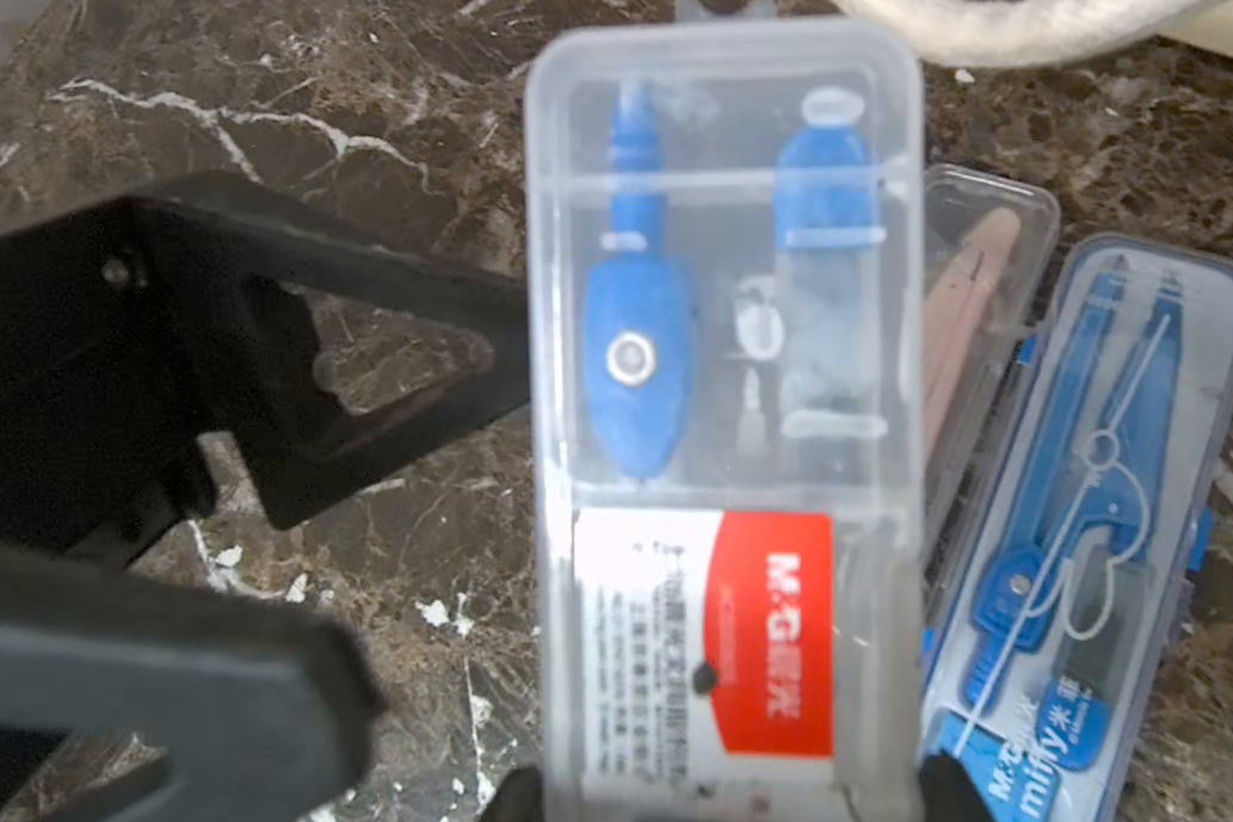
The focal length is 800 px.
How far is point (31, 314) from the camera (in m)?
0.124
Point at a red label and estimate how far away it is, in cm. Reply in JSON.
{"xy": [771, 649], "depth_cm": 8.0}
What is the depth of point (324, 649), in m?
0.070
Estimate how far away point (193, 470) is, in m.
0.162
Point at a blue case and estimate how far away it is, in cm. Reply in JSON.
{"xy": [1065, 595], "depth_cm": 20.0}
